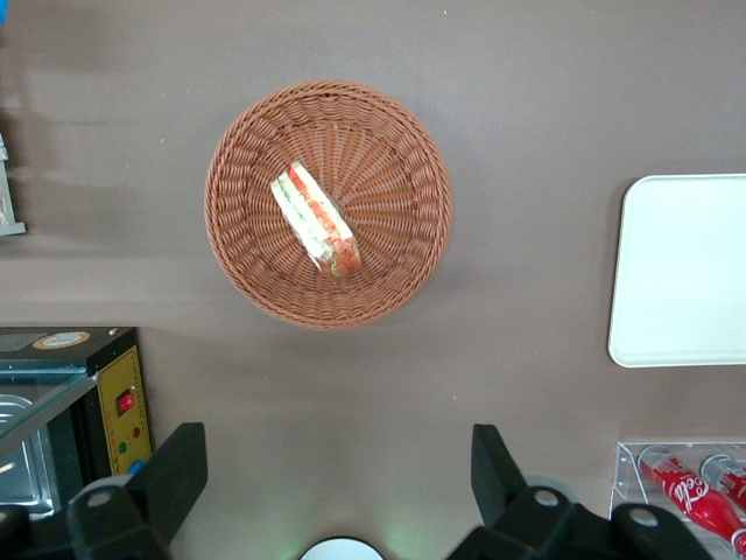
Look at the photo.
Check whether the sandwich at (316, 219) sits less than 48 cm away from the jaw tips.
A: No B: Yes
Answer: B
